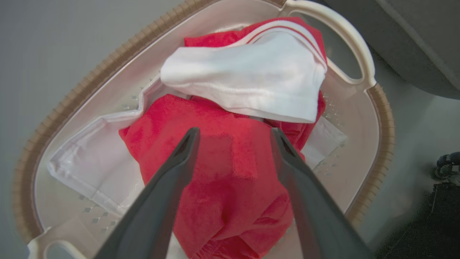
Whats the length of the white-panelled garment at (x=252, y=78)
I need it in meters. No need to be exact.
0.13 meters
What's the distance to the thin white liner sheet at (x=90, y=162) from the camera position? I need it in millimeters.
157 millimeters
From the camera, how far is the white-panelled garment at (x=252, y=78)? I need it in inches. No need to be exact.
5 inches
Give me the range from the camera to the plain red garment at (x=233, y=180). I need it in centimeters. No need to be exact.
14 centimeters
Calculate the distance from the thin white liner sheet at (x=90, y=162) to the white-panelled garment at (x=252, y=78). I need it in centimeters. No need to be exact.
16 centimeters
